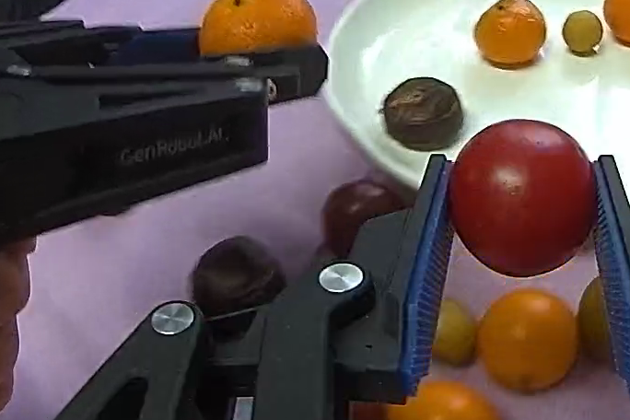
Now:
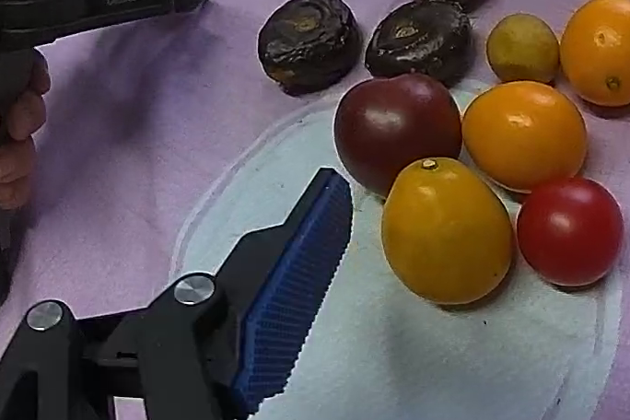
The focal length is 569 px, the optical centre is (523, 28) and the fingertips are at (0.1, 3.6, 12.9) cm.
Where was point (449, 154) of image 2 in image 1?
out of view
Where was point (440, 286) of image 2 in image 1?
out of view
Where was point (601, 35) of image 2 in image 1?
[516, 332]
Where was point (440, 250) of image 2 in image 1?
out of view
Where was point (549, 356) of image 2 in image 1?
out of view
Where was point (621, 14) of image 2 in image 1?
[535, 312]
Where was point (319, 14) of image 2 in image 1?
[246, 267]
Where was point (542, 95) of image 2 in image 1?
[457, 397]
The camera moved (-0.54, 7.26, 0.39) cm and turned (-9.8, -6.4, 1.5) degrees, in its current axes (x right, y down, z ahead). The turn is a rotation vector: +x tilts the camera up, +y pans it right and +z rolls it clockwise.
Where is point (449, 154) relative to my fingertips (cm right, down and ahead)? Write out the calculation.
Match in image 1: out of view, so can't triangulate
Depth ≈ 17.1 cm
Right of the camera = (x − centre x) × depth / focal length = (449 − 523) × 17.1 / 569 = -2.2 cm
Down from the camera = (y − centre y) × depth / focal length = (154 − 28) × 17.1 / 569 = 3.8 cm
From the fingertips = (right, down, depth) − fingertips = (-2.2, 3.8, 17.1) − (0.1, 3.6, 12.9) = (-2.3, 0.2, 4.2) cm
Would the fingertips close on that exact spot? no
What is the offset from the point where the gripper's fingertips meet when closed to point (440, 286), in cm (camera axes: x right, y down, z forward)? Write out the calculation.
Match in image 1: out of view, so can't triangulate
Depth ≈ 13.6 cm
Right of the camera ≈ -2.1 cm
Down from the camera ≈ 6.7 cm
From the fingertips = (right, down, depth) − fingertips = (-2.1, 6.7, 13.6) − (0.1, 3.6, 12.9) = (-2.2, 3.1, 0.7) cm
Would the fingertips close on that exact spot? no
